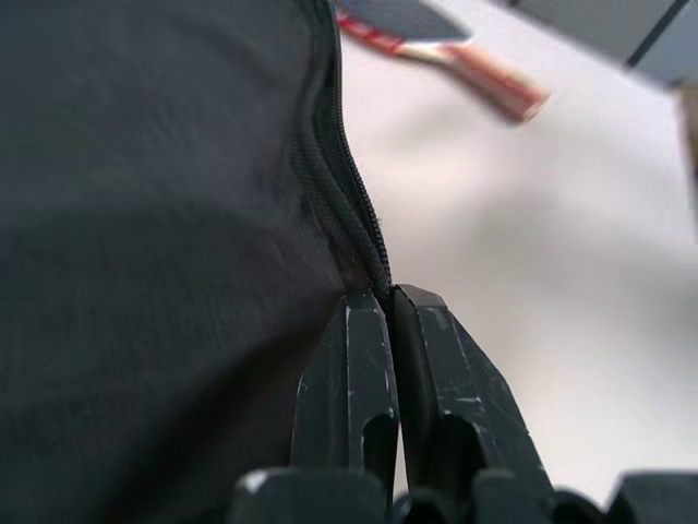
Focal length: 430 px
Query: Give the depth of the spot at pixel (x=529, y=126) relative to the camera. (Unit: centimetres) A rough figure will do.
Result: About 34 centimetres
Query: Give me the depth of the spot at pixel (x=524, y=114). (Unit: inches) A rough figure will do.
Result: About 13 inches
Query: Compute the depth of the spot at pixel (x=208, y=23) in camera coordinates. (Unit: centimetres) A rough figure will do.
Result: About 20 centimetres
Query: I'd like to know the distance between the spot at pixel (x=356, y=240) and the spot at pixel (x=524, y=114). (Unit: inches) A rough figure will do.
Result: About 11 inches
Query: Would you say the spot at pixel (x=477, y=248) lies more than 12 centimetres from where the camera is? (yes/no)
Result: Yes
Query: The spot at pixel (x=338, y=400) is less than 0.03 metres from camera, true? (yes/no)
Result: No
